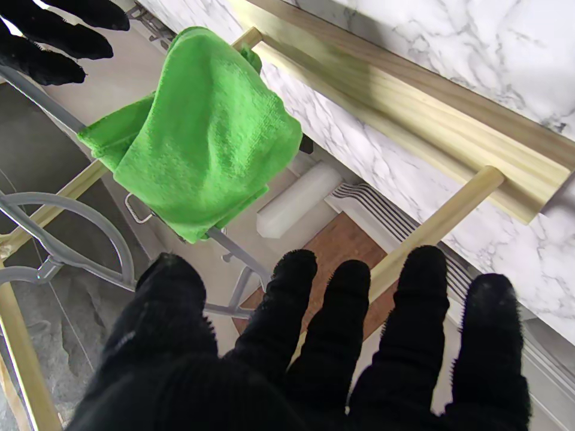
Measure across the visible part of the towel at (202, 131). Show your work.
Actual size ≈ 14.2 cm
Edge pixels: (137, 196), (259, 76)
Size in the image = √((259 - 137)² + (196 - 76)²) = 171 px
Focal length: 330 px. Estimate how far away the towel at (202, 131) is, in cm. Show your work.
Distance from the camera = focal length × actual size / size in the image = 330 × 14.2 / 171 = 27.4 cm
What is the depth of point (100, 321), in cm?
54.1
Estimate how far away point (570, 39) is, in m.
0.130
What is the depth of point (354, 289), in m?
0.134
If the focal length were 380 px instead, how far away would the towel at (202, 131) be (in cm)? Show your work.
Distance from the camera = focal length × actual size / size in the image = 380 × 14.2 / 171 = 31.6 cm
